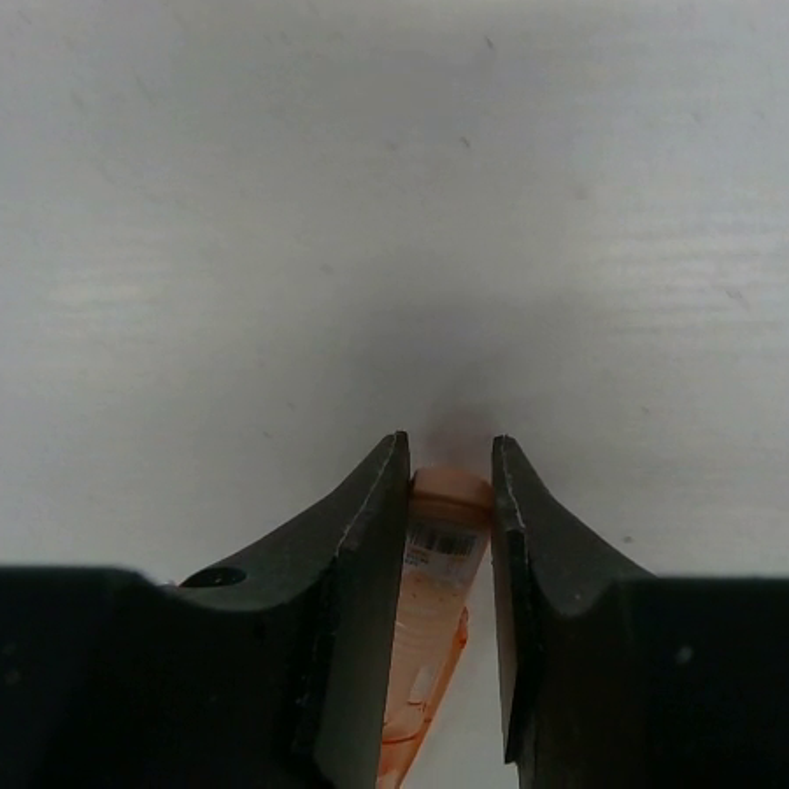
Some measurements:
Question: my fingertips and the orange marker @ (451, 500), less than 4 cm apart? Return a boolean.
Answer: True

